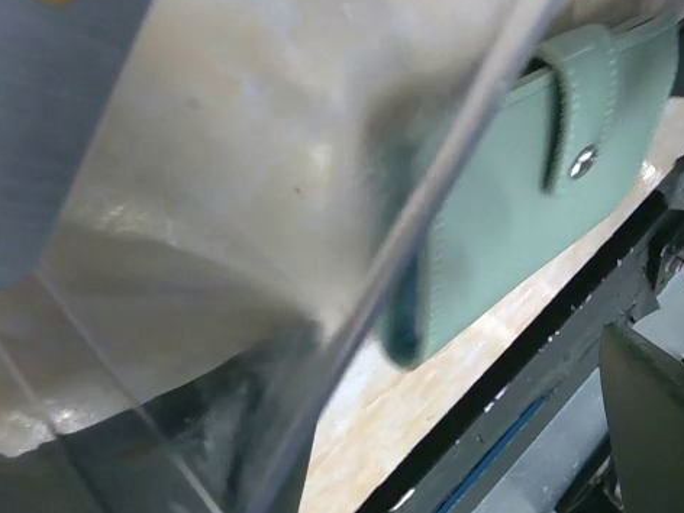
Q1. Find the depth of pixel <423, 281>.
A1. 14.3 centimeters

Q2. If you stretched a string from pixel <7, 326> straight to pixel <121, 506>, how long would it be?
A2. 4.6 centimeters

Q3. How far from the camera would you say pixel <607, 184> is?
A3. 18.5 centimeters

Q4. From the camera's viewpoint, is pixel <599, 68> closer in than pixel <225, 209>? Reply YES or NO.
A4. NO

